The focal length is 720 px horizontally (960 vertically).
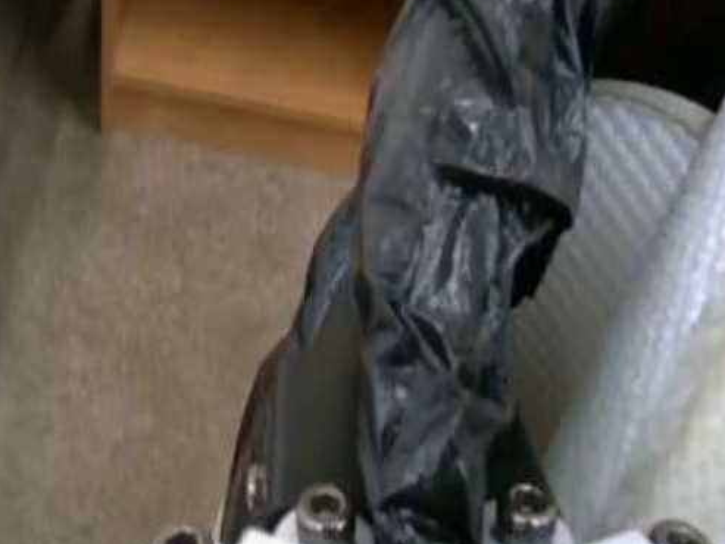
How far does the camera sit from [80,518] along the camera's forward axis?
614mm

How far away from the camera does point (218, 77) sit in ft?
2.858

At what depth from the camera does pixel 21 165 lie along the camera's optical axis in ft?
2.611

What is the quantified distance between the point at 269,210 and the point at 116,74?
0.213m

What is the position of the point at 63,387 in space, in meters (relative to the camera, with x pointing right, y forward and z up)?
(-0.290, 0.675, -0.083)

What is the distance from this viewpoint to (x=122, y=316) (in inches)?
29.03

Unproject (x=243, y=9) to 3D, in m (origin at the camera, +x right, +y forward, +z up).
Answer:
(-0.157, 0.949, 0.257)

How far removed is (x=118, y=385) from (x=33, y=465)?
100mm

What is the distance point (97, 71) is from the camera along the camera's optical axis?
35.76 inches

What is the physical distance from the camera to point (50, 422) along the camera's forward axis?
651 millimetres

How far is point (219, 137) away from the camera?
2.936 ft

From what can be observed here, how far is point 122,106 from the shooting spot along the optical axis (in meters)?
0.852

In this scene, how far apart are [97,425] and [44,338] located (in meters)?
0.092

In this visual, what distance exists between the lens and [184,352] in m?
0.738

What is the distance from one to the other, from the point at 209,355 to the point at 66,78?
13.85 inches

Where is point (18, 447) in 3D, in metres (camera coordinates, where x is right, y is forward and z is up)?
(-0.314, 0.629, -0.120)
